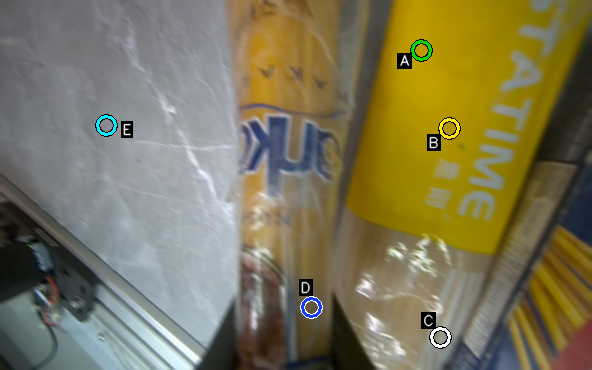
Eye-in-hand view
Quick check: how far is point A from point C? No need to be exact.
~0.14 meters.
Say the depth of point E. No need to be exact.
~0.22 meters.
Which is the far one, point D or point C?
Point C.
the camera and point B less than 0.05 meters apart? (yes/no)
No.
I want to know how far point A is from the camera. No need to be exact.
~0.10 meters.
